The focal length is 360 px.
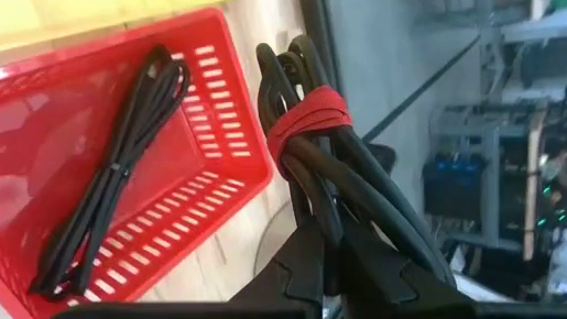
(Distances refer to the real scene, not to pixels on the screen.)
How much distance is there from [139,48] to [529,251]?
3723 millimetres

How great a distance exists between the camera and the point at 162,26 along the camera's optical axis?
0.173m

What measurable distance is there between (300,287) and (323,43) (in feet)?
1.062

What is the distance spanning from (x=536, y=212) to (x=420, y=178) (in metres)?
0.978

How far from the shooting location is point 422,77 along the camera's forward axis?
3.006m

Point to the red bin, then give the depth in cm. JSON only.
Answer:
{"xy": [96, 166], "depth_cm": 20.7}

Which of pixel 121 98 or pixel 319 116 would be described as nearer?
pixel 319 116

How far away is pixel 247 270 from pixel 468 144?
3.304 metres

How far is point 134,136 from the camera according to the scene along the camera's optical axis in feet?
0.648

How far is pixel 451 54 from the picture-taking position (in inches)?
142.36

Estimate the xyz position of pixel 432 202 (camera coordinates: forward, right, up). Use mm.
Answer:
(3244, 1375, -403)

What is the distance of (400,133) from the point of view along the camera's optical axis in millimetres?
2692

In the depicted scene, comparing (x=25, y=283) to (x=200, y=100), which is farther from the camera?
(x=200, y=100)

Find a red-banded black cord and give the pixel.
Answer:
(311,122)

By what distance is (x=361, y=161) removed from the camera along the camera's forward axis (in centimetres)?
10.1

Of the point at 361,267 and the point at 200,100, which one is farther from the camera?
the point at 200,100

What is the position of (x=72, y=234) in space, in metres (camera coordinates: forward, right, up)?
(0.172, -0.101, -0.036)

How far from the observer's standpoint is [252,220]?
317 mm

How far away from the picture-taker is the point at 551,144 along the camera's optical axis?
9.505ft
